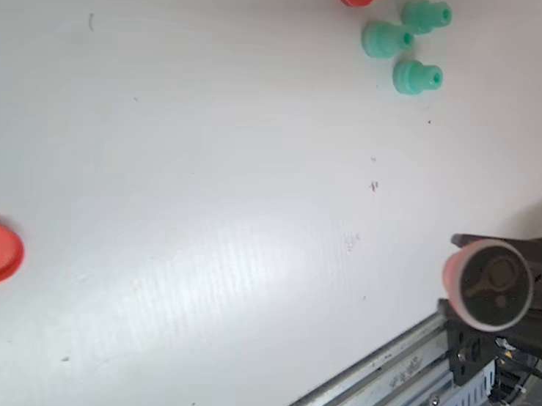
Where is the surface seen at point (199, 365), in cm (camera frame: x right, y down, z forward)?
(-3.9, 9.6, 35.0)

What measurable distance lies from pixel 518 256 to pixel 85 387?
0.253 meters

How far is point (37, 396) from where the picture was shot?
31.0 centimetres

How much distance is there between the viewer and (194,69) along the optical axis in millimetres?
313

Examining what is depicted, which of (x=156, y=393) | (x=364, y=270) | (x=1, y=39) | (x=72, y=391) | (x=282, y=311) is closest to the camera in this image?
(x=1, y=39)

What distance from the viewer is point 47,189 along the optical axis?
0.293 metres

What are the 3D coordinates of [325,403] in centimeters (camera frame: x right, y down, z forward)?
(4.7, 14.8, 40.5)

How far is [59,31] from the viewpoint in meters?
0.281

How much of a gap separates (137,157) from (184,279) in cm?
7.5

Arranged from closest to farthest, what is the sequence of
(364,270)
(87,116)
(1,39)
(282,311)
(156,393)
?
(1,39), (87,116), (156,393), (282,311), (364,270)

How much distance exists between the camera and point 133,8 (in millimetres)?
293

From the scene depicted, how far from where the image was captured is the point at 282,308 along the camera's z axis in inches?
14.67

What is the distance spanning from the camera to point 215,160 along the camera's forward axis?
32.9 cm

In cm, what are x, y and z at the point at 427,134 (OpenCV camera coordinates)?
(13.7, -5.6, 41.4)

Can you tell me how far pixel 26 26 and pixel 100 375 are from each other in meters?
0.177

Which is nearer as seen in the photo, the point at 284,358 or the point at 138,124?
the point at 138,124

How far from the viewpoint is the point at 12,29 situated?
27.3 centimetres

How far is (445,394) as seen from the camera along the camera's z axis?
0.476 metres

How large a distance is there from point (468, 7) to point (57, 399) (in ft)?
1.310

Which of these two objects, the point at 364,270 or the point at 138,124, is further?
the point at 364,270

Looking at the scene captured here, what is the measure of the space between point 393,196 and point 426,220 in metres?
0.050

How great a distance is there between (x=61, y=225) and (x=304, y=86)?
0.525 ft

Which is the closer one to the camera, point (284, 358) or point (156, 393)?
point (156, 393)
